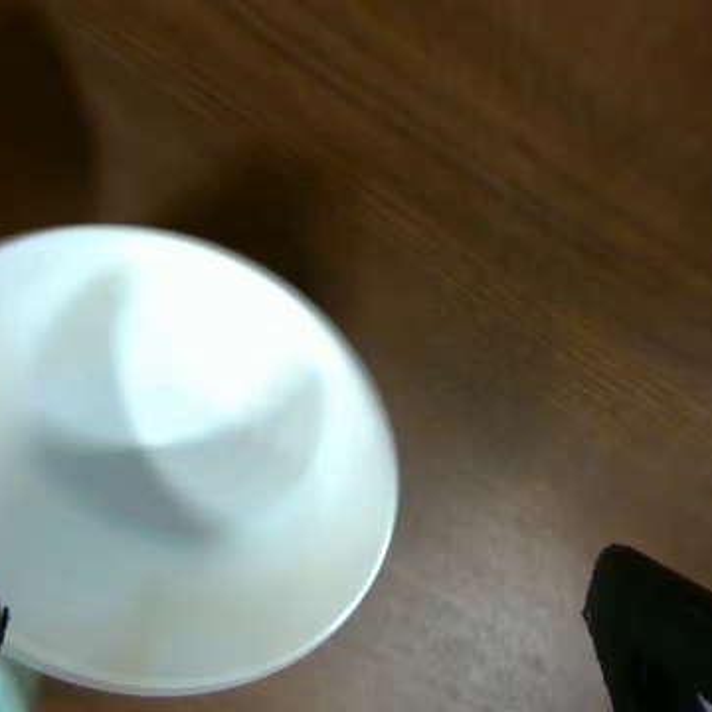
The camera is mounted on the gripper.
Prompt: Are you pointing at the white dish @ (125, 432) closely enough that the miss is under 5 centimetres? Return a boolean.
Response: False

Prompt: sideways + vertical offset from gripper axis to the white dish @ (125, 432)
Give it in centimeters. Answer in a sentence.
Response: To center the white dish @ (125, 432) on the tool axis, the gripper moves 5 centimetres to the left and 3 centimetres down.

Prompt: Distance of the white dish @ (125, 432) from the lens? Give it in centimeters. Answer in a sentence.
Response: The distance between the camera and the white dish @ (125, 432) comes out to 19 centimetres.

